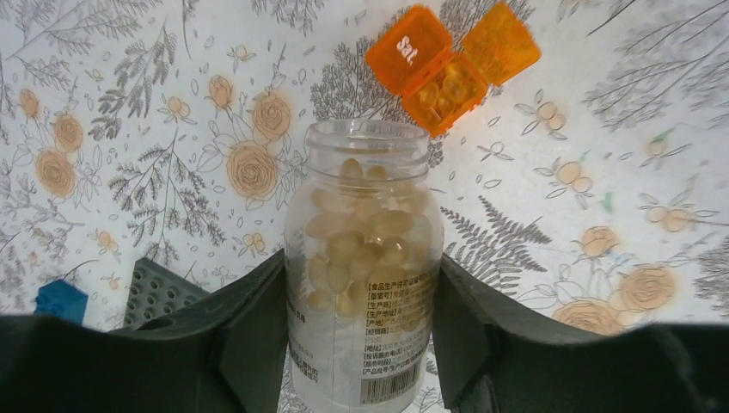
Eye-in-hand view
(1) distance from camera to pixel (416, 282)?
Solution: 4.2 inches
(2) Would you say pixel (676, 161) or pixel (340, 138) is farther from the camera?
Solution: pixel (676, 161)
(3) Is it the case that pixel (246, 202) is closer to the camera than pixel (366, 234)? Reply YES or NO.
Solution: NO
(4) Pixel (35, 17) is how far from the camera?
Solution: 10.4 inches
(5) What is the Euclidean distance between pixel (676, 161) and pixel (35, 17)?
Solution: 16.7 inches
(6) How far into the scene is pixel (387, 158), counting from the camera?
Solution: 3.8 inches
